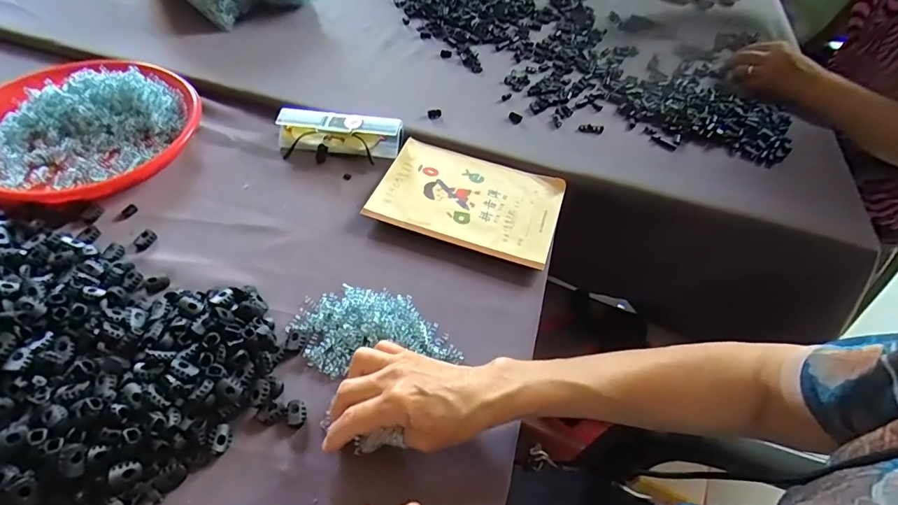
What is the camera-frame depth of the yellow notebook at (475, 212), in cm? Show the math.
Edge pixels: (384, 175), (556, 226)
Real span across the line of sight ≈ 20.9 cm
Apparent span = √((556 − 384)² + (226 − 175)²) = 179 px
Focal length ≈ 470 px
Depth = focal length × real span / apparent span = 470 × 20.9 / 179 = 54.9 cm
